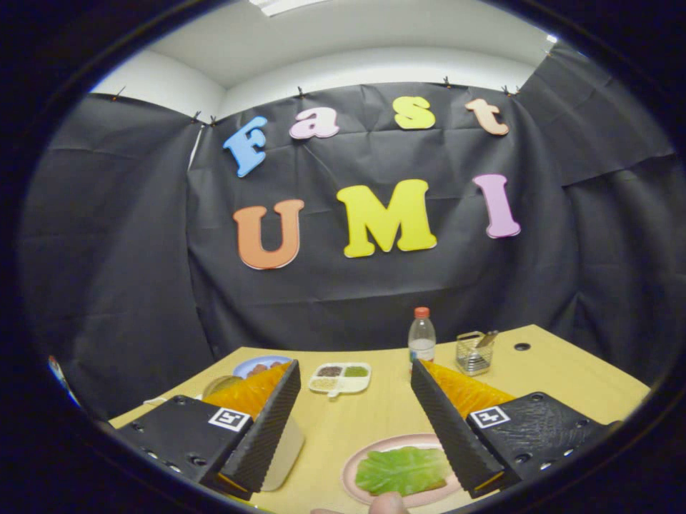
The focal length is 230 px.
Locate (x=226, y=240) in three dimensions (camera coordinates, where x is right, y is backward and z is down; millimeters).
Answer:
(-526, -943, -88)

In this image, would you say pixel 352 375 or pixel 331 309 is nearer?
pixel 352 375

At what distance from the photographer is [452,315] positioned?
0.82 meters

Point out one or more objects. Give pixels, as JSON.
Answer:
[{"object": "pink plate", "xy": [353, 462]}, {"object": "leafy greens", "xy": [404, 470]}]

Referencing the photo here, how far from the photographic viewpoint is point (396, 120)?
2.796 ft

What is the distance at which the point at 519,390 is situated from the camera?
296mm

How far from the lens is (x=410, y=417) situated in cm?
34.0

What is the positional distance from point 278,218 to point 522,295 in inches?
44.29

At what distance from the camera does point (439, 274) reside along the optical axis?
831mm

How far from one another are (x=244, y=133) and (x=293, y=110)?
0.29m

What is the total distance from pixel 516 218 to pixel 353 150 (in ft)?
2.57

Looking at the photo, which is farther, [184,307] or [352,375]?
[184,307]

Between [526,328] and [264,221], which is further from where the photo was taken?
[264,221]

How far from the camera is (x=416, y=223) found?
860mm

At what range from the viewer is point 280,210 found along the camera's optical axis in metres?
0.94

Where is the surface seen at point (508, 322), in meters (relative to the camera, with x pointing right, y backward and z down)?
(0.714, -0.772, 0.328)

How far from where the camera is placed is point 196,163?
0.94 metres

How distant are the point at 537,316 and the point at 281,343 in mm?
1150
